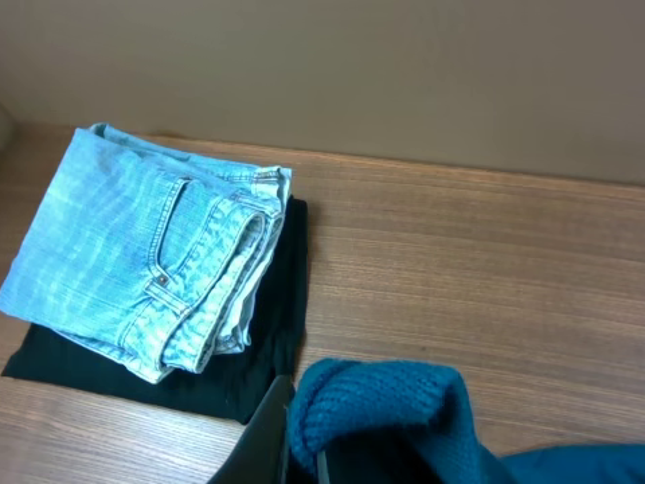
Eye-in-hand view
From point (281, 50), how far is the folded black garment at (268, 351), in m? 0.294
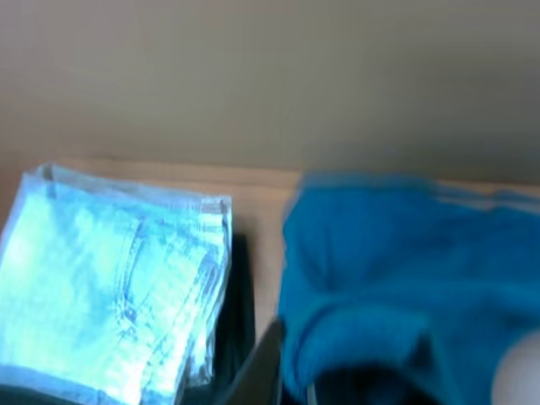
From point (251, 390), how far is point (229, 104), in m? 0.412
